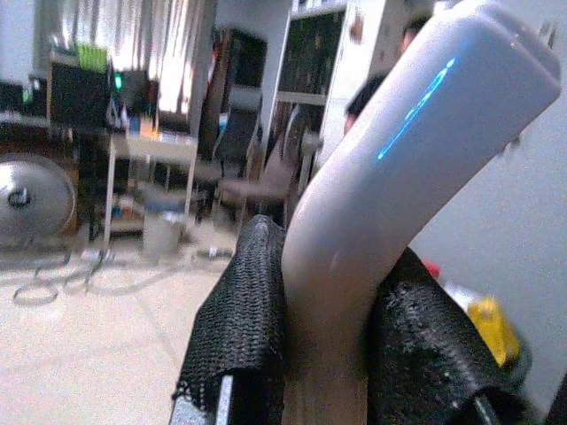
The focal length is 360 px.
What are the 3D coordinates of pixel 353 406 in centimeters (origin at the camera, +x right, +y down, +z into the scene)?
(1.5, 4.2, 7.7)

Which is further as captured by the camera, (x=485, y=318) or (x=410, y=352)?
(x=485, y=318)

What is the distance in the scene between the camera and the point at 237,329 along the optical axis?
55mm

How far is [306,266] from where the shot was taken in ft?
0.210

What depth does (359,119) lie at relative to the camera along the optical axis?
6.7 cm

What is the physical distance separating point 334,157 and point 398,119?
13mm

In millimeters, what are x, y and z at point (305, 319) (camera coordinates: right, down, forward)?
(4, 20, 67)

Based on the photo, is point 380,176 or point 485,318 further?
point 485,318

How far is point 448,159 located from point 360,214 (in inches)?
0.69

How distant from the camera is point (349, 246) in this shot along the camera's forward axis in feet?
0.202

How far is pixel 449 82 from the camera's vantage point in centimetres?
5.9

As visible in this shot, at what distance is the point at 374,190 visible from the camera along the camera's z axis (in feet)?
0.198

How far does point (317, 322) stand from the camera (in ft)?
0.219

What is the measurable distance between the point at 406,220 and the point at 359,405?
0.043 meters

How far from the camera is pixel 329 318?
6.6cm

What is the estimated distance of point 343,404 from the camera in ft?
0.248

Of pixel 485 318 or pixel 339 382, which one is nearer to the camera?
pixel 339 382

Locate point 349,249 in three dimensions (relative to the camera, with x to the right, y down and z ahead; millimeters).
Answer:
(11, 7, 62)

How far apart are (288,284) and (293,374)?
0.068 ft

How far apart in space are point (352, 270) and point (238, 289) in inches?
0.78

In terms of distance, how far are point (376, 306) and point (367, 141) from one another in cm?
3.0
